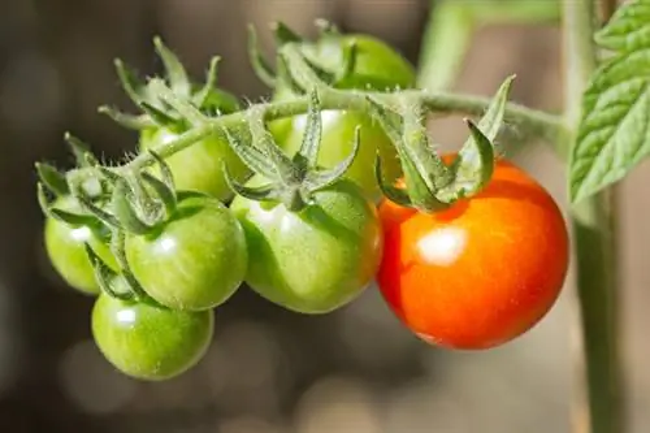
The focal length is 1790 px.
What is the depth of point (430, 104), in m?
0.29
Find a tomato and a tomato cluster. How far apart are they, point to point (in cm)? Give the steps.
Tomato: at (476, 263), depth ≈ 28.0 cm
Tomato cluster: at (313, 238), depth ≈ 27.1 cm
Difference in the image plane ≈ 2.6 cm
Depth difference = 28.0 − 27.1 = 0.9 cm
Total distance = √(difference in the image plane² + depth difference²) = √(2.6² + 0.9²) = 2.8 cm
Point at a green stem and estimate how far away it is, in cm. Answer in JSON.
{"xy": [349, 102], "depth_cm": 28.6}
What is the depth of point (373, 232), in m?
0.28
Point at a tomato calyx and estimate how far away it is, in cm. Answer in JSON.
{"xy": [428, 161], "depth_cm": 27.7}
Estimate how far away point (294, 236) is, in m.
0.27
